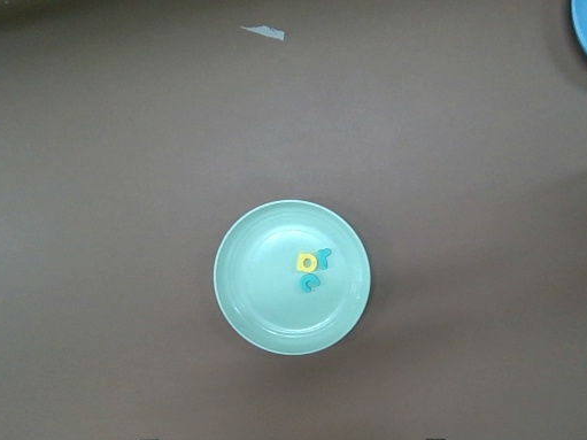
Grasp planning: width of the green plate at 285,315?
approx. 0.199 metres
